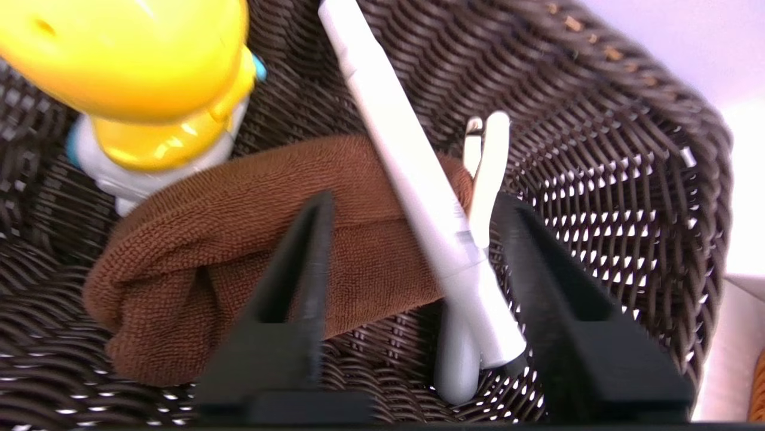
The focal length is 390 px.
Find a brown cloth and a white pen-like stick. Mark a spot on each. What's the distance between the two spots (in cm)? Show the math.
Brown cloth: pixel (211, 225), depth ~ 10.8 cm
White pen-like stick: pixel (434, 213), depth ~ 13.2 cm
Offset across the image ~ 6.6 cm
Depth offset = 13.2 - 10.8 = 2.4 cm
Straight-line distance = sqrt(offset across the image**2 + depth offset**2) = sqrt(6.6**2 + 2.4**2) = 7.0 cm
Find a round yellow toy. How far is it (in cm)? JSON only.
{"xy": [147, 61], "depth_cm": 8.2}
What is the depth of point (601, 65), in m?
0.157
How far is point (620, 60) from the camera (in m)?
0.156
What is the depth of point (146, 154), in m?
0.129
